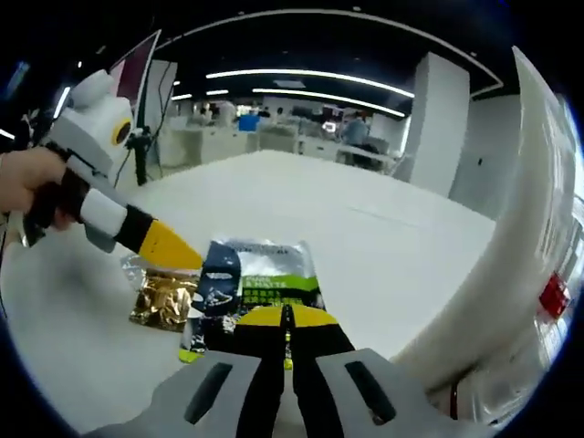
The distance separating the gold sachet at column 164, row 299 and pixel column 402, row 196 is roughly 26.2 inches.
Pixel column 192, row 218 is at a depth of 10.6 inches.
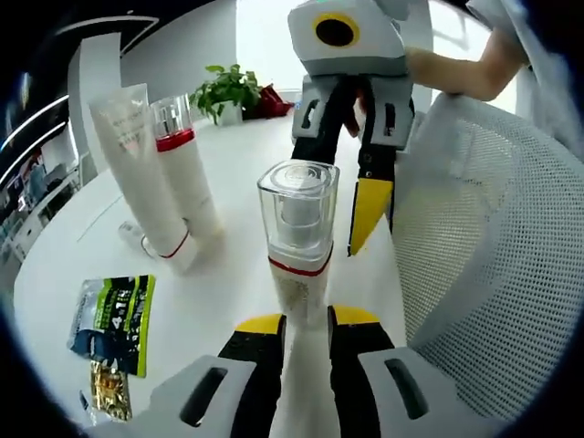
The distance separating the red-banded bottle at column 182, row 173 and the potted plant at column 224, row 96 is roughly 32.2 inches.
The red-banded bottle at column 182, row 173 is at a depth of 6.1 inches.
